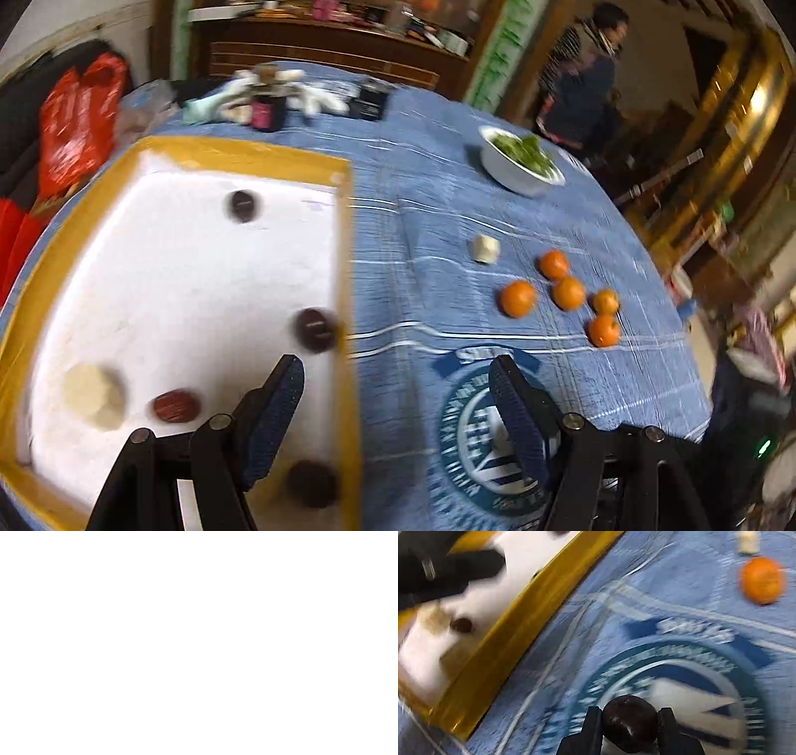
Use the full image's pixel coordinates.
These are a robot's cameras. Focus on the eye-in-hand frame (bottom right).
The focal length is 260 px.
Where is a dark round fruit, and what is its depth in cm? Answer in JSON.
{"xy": [631, 728], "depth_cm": 10.6}
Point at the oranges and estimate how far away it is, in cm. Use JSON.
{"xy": [762, 578], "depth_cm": 15.1}
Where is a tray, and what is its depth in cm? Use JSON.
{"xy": [546, 575], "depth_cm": 18.7}
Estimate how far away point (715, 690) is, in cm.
13.7
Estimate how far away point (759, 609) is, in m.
0.163
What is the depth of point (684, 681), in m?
0.145
